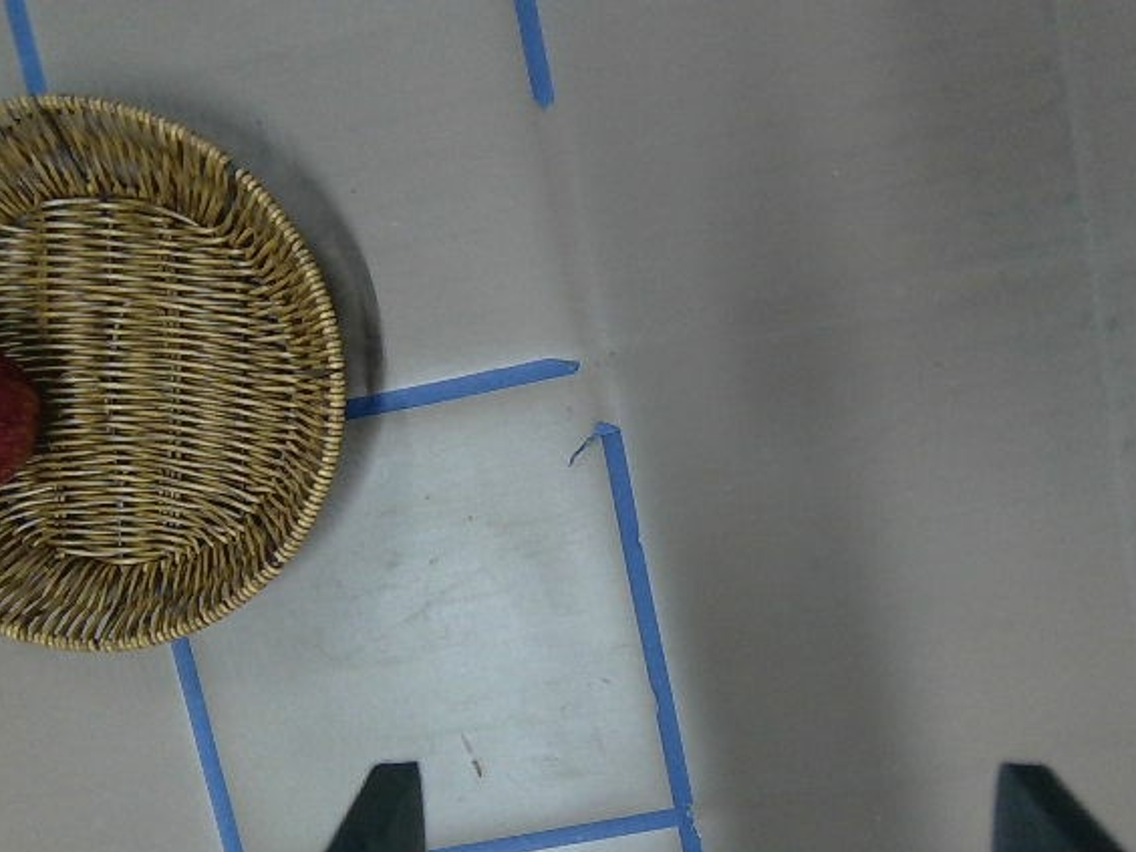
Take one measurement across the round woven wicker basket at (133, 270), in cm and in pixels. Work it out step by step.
Physical span ≈ 23.8 cm
Opposite edges: (153, 117), (153, 643)
Span in the image = 643 - 117 = 526 px
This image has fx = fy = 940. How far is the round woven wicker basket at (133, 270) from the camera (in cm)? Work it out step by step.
Distance from the camera = focal length * physical span / span in the image = 940 * 23.8 / 526 = 42.5 cm
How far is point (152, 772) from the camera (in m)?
0.49
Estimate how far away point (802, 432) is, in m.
0.46
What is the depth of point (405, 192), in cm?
44.2
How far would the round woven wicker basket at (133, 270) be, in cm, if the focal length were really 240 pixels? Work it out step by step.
Distance from the camera = focal length * physical span / span in the image = 240 * 23.8 / 526 = 10.9 cm
